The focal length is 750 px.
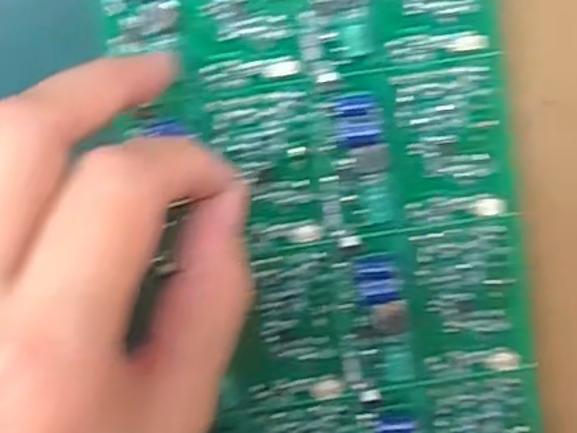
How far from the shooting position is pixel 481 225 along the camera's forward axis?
8.37 inches

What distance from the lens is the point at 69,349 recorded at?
0.438ft

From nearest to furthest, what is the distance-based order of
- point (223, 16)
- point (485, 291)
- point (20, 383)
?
point (20, 383)
point (223, 16)
point (485, 291)

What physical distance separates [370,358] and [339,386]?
12mm

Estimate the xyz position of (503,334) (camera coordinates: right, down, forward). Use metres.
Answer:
(0.063, 0.034, 0.220)

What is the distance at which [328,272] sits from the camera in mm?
214

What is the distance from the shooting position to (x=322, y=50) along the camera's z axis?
19.9cm

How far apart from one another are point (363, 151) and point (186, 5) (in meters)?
0.06

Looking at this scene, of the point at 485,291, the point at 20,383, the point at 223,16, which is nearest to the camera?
the point at 20,383

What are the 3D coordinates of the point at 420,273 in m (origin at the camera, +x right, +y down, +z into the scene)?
(0.038, 0.016, 0.215)

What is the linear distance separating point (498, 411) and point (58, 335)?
5.60 inches

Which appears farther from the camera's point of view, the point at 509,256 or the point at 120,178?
the point at 509,256

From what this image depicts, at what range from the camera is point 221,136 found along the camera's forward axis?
0.668 feet

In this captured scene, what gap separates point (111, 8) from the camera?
193 mm

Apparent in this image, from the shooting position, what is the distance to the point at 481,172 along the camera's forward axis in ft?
0.69

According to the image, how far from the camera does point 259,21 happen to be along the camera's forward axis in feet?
0.65

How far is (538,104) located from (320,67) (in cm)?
7.0

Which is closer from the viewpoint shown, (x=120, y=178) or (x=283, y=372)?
(x=120, y=178)

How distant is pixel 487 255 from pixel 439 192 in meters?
0.02

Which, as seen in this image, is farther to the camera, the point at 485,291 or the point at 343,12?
the point at 485,291

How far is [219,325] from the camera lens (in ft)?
0.59

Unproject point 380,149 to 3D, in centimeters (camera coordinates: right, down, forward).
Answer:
(2.6, -1.9, 20.7)

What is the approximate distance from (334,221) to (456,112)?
0.149ft
